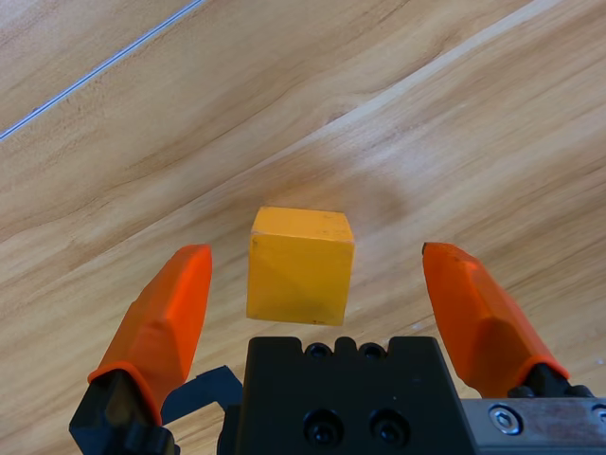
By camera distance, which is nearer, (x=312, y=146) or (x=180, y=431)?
(x=312, y=146)

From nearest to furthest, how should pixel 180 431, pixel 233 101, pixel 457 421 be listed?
1. pixel 457 421
2. pixel 233 101
3. pixel 180 431

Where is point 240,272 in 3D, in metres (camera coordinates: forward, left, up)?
(0.188, 0.031, -0.019)

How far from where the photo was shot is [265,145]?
0.17 meters

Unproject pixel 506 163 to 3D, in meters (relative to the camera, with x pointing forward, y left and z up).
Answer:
(0.170, -0.094, 0.033)

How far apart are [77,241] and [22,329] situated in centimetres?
6.6

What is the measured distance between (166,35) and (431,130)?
0.389 ft

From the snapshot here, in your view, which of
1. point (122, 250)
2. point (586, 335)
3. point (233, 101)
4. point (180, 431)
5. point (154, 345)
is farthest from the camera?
point (180, 431)

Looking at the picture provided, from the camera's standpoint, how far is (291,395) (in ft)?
0.23

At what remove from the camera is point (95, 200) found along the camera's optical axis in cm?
17.4

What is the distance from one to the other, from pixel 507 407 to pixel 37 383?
245mm

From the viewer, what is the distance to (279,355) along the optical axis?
0.256 feet

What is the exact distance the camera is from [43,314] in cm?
19.6

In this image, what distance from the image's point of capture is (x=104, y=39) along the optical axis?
149 mm

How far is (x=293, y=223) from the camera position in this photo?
14.3 cm

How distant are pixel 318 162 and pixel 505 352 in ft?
0.35

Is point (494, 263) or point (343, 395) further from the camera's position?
point (494, 263)

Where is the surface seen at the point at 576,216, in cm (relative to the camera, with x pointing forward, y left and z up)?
(18.0, -13.4, 0.9)

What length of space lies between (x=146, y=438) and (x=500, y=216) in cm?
17.2

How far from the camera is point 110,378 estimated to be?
0.08 metres

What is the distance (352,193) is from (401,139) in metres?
0.03

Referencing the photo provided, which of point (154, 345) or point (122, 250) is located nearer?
point (154, 345)

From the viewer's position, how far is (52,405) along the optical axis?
0.22 metres
